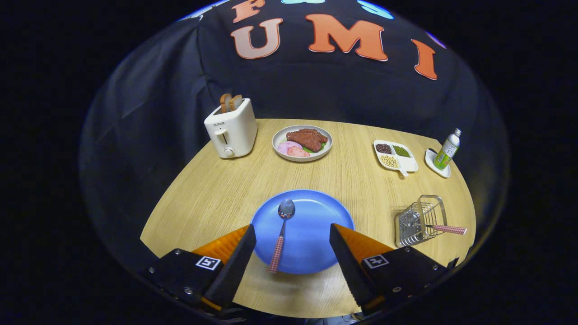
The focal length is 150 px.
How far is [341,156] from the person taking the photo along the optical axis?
434 millimetres

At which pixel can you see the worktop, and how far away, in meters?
(216,194), 0.355 meters

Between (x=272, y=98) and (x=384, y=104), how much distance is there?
54.8 centimetres

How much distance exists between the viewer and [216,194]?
1.168 ft

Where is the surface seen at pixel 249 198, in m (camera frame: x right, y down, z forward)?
(-0.105, 0.084, 0.341)

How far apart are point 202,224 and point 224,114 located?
341mm

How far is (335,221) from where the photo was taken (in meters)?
0.275

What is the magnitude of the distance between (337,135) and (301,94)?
297 millimetres

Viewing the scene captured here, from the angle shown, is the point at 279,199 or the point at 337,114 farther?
the point at 337,114

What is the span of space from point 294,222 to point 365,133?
471 millimetres

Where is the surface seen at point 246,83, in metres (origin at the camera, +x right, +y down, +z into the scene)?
(-0.241, -0.513, 0.627)

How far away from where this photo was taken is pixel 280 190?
1.170 feet

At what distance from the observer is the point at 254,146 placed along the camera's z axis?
1.683 feet

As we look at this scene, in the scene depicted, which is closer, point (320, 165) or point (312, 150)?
point (320, 165)

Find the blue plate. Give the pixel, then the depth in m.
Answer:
(316,225), 0.275 m

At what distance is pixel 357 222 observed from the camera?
27.3 centimetres

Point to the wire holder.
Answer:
(420, 220)

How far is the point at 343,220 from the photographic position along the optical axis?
27.0cm

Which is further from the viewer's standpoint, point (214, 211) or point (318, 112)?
point (318, 112)

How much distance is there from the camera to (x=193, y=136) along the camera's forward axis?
2.455ft
